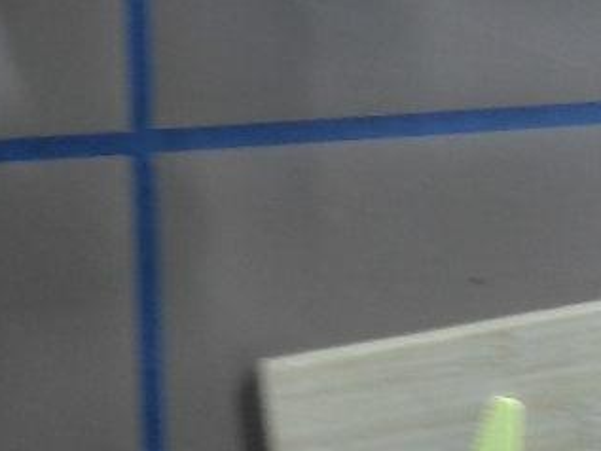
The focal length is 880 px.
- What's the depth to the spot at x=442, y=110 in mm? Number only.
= 371
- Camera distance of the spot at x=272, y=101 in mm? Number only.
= 365
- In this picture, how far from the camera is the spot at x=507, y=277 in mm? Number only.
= 372
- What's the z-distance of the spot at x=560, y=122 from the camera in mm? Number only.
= 375
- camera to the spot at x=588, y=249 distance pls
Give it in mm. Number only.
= 375
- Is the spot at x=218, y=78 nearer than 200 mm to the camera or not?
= No
